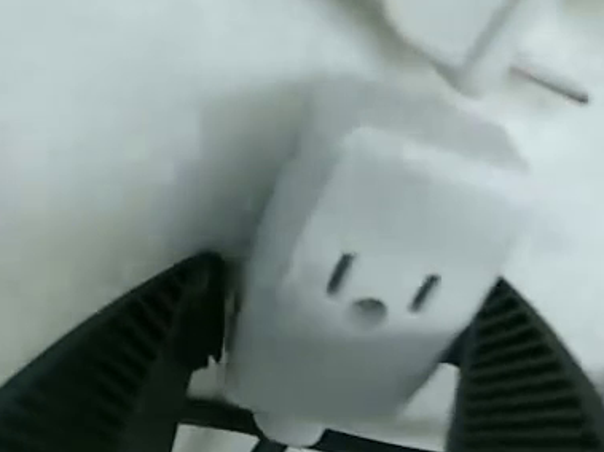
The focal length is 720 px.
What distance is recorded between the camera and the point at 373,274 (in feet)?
0.325

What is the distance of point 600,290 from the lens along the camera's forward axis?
0.439ft

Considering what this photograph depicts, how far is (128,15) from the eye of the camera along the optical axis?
97 mm

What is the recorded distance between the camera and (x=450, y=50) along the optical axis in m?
0.085

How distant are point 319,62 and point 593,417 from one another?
0.189 ft

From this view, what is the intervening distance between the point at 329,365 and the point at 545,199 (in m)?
0.046

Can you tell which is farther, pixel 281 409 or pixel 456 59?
pixel 281 409

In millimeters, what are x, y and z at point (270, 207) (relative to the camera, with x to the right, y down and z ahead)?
(-5, -3, 106)

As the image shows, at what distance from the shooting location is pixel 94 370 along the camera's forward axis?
0.096 metres

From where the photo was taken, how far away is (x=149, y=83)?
0.105 meters

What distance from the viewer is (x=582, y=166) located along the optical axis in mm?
119

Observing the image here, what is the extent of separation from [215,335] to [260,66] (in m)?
0.046

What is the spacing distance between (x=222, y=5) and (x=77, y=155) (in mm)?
35

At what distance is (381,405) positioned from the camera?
114 millimetres

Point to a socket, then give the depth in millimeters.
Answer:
(378, 234), 95 millimeters

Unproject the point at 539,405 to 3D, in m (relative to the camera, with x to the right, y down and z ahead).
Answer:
(0.030, 0.022, 0.096)
